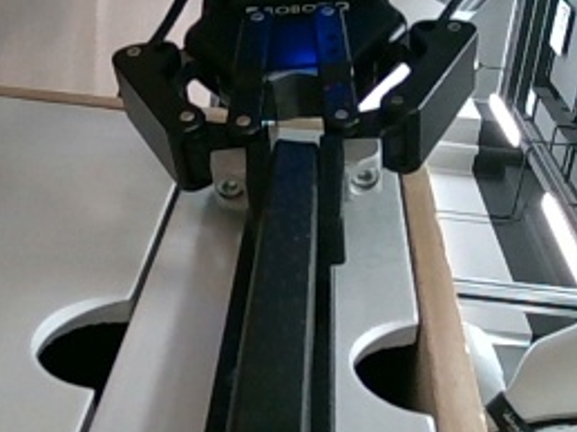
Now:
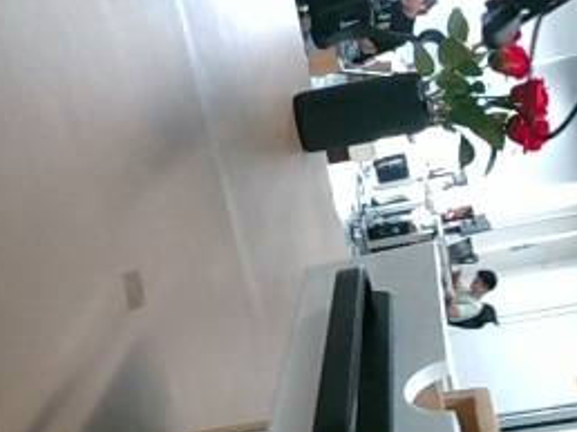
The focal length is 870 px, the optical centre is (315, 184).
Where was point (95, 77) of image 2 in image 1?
out of view
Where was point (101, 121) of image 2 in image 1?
out of view
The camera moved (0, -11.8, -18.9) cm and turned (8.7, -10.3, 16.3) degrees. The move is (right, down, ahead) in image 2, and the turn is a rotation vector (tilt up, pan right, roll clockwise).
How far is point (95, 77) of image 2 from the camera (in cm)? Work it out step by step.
Same point in image 1: out of view, so can't triangulate
Estimated depth ≈ 55.4 cm
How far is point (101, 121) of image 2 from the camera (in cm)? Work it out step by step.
Same point in image 1: out of view, so can't triangulate
Estimated depth ≈ 54.9 cm
